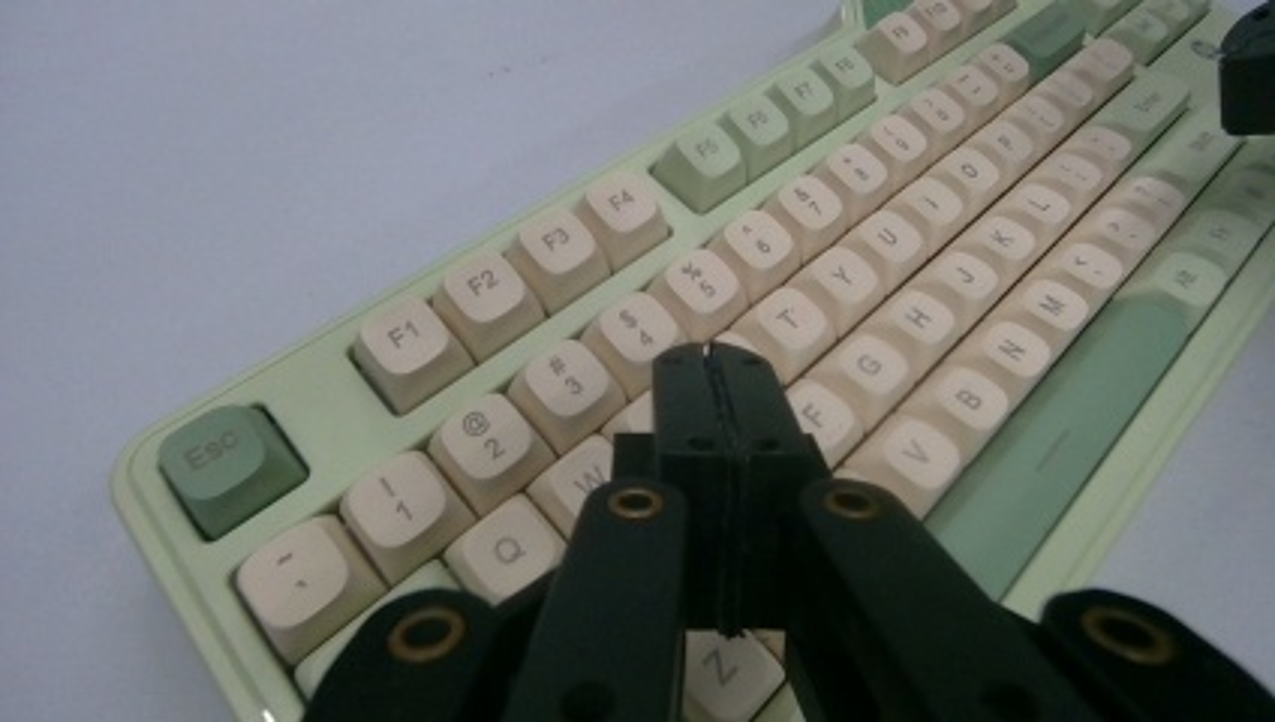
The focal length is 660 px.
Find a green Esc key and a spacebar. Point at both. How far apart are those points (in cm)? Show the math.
Green Esc key: at (233, 467), depth ~ 11.2 cm
Spacebar: at (1029, 473), depth ~ 12.9 cm
Difference across the image ~ 14.8 cm
Depth difference = 12.9 - 11.2 = 1.7 cm
Straight-line distance = sqrt(difference across the image**2 + depth difference**2) = sqrt(14.8**2 + 1.7**2) = 14.9 cm
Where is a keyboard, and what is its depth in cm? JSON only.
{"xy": [957, 218], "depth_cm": 16.6}
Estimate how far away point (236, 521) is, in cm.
11.5
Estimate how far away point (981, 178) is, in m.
0.173
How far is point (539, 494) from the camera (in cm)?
12.0
